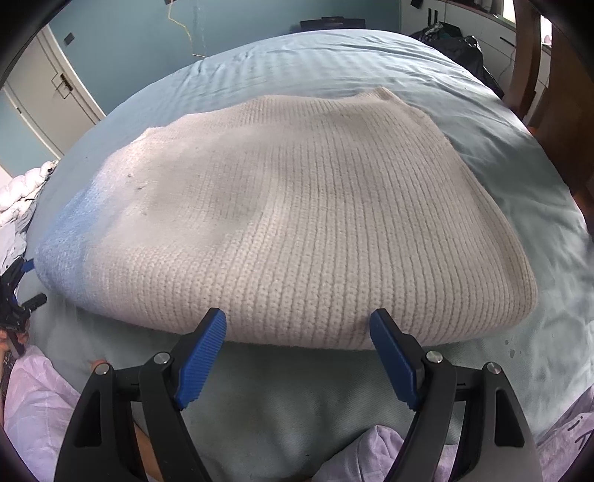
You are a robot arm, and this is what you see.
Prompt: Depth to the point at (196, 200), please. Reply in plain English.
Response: Close to 18.5 centimeters.

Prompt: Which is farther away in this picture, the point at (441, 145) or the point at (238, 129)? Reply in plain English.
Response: The point at (238, 129) is more distant.

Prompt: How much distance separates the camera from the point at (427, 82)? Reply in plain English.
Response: Its depth is about 30.7 centimeters.

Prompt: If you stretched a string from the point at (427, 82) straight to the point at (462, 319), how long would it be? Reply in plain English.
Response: ~46.4 centimeters

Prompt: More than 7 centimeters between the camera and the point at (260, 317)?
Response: yes

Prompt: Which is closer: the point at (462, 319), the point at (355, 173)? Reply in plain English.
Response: It looks like the point at (462, 319) is nearer.

